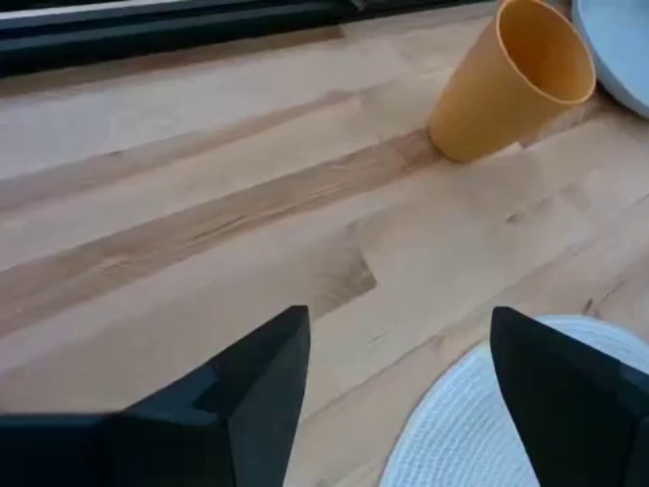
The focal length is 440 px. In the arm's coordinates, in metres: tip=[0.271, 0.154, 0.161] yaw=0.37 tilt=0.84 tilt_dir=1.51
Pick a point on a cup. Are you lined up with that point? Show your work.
Cup: at (499, 100)
Spot straight below the gripper: (261, 381)
Error right in the picture: about 0.115 m
Error up in the picture: about 0.164 m
Picture right, in the arm's axes = (cos(yaw), sin(yaw)) = (cos(0.37), sin(0.37)) = (0.932, 0.362)
Picture up, in the arm's axes = (-sin(yaw), cos(yaw)) = (-0.362, 0.932)
Move = error right * picture right + error up * picture up = 0.115 * (0.932, 0.362) + 0.164 * (-0.362, 0.932) = (0.048, 0.194) m
New position = tip + move = (0.271, 0.154) + (0.048, 0.194) = (0.319, 0.348) m
Distance to move = sqrt(0.048^2 + 0.194^2) = 0.200 m
Lined up (within 0.02 m)? 0.200 >= 0.02, so no
